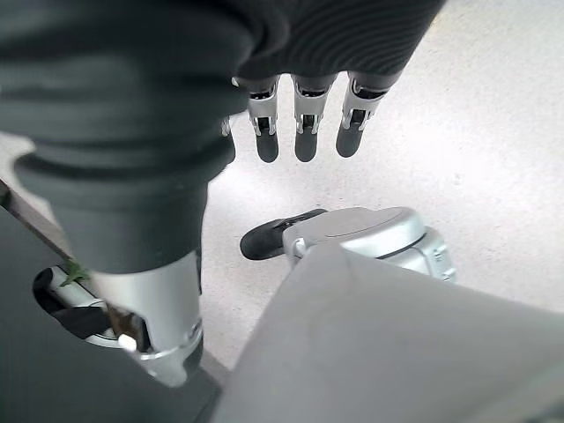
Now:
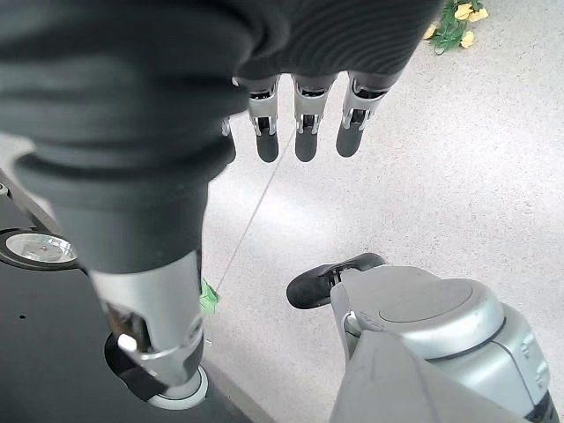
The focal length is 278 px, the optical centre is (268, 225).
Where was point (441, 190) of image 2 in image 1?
[390, 156]
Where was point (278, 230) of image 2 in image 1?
[235, 180]
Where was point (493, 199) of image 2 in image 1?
[430, 168]
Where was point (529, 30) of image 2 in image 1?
[485, 16]
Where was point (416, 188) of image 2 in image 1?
[369, 151]
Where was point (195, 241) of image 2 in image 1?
on the gripper
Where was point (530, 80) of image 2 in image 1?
[477, 63]
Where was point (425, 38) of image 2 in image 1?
hidden
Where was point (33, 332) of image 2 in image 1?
out of view
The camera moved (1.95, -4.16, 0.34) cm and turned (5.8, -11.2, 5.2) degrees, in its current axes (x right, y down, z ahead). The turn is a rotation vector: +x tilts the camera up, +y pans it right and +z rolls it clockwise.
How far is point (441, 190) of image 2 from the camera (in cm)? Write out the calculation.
Match in image 1: (390, 156)
Lens distortion: small
Without the rotation = (390, 156) rotated by (-5.8, 11.2, -5.2) degrees = (451, 165)
Shift in y = 165 − 190 = -25 px
Pixels from centre = 165 − 225 = -60 px
Depth = (focal length × move down − pixels from centre × move ahead) ÷ shift = (278 × (-4.16) − (-60) × 0.34) ÷ (-25) = (-1156.48 − (-20.4)) ÷ (-25) = -1136.08 ÷ (-25) = 45.4 cm
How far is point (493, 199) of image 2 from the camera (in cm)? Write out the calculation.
Match in image 1: (430, 168)
Lens distortion: small
Without the rotation = (430, 168) rotated by (-5.8, 11.2, -5.2) degrees = (503, 172)
Shift in y = 172 − 199 = -27 px
Pixels from centre = 172 − 225 = -53 px
Depth = (focal length × move down − pixels from centre × move ahead) ÷ shift = (278 × (-4.16) − (-53) × 0.34) ÷ (-27) = (-1156.48 − (-18.02)) ÷ (-27) = -1138.46 ÷ (-27) = 42.2 cm
